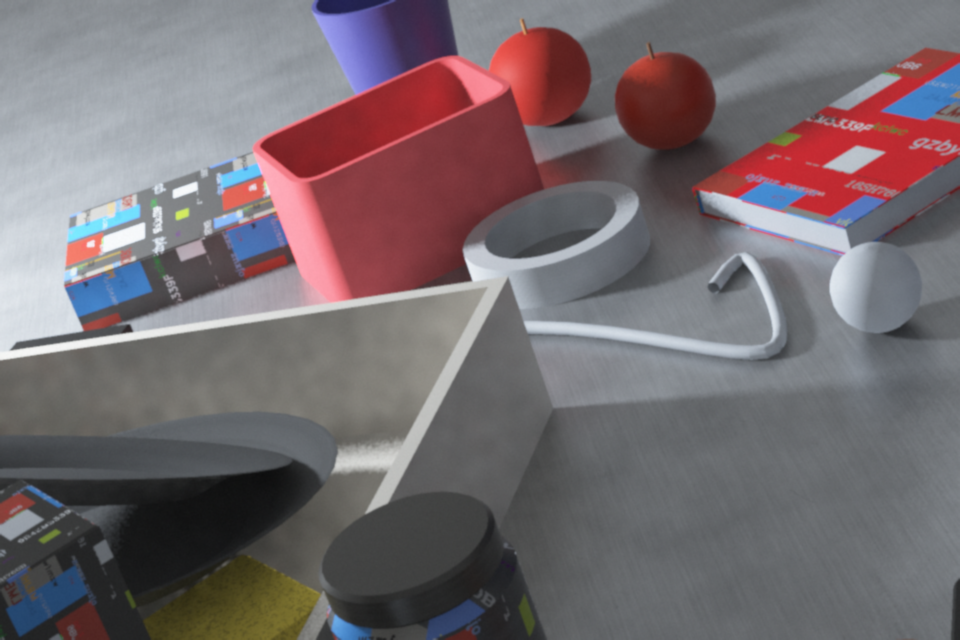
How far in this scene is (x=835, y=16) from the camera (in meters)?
1.415

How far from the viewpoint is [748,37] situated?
1.430 meters

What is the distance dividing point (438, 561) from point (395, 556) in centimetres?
2.0

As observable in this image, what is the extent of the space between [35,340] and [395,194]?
9.32 inches

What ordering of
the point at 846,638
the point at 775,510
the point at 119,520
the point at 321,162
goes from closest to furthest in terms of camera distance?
the point at 846,638
the point at 775,510
the point at 119,520
the point at 321,162

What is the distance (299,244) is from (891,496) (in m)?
0.468

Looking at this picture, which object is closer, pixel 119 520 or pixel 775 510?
pixel 775 510

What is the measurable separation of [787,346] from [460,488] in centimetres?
19.5

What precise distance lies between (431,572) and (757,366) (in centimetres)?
31.3

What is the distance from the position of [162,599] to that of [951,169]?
46.2 cm

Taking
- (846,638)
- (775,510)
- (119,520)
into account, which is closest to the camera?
(846,638)

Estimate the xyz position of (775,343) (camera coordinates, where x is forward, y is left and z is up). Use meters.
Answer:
(1.046, -0.141, -0.011)

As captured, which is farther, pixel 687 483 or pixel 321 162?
pixel 321 162

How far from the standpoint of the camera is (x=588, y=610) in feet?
2.981

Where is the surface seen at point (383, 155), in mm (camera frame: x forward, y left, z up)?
(1212, 54, 91)

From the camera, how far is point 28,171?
1646mm

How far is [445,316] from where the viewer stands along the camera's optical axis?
105.1 cm

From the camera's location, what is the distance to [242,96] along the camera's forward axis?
1646 millimetres

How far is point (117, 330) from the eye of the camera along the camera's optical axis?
49.52 inches

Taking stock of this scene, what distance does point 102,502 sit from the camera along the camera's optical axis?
93.0 centimetres

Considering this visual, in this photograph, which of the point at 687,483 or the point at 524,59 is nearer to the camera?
the point at 687,483

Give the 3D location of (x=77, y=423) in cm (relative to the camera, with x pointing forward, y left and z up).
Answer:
(114.9, 21.1, -5.4)

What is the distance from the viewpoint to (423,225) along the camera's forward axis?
1.235 metres
